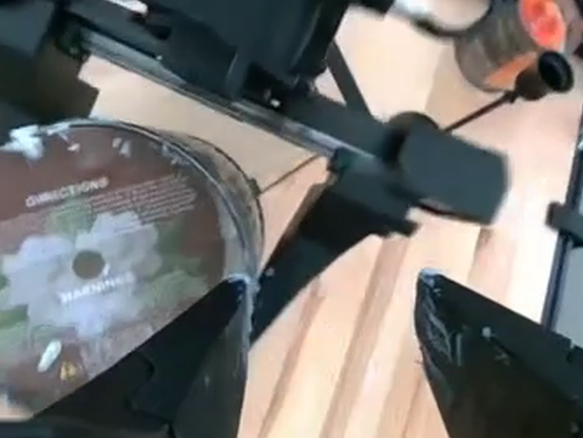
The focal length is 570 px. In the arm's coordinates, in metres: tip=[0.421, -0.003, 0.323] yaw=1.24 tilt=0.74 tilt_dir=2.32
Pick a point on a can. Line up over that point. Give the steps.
Can: at (54, 250)
Going straight down, the gripper lands at: (148, 338)
Gap right in the image ≈ -0.049 m
Gap up in the image ≈ 0.016 m
Image right, in the arm's axes = (cos(yaw), sin(yaw)) = (cos(1.24), sin(1.24)) = (0.325, 0.946)
Image up, in the arm's axes = (-sin(yaw), cos(yaw)) = (-0.946, 0.325)
Move = gap right × image right + gap up × image up = -0.049 × (0.325, 0.946) + 0.016 × (-0.946, 0.325) = (-0.031, -0.041) m
New position = tip + move = (0.421, -0.003) + (-0.031, -0.041) = (0.390, -0.044) m
Distance to move = √((-0.031)² + (-0.041)²) = 0.051 m
Lined up already (within 0.02 m)? 0.051 ≥ 0.02, so no
